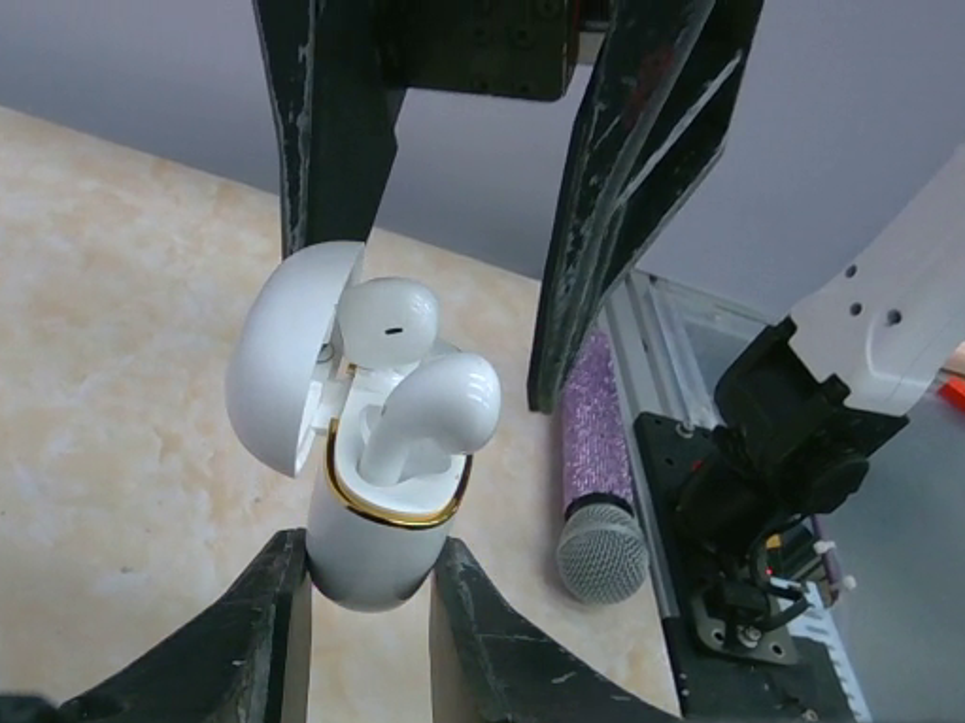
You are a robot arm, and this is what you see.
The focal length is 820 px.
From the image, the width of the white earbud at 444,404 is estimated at 12 mm.
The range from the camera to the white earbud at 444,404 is 113 mm.
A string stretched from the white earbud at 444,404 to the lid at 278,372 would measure 25 mm.
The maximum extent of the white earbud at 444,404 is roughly 20 mm.
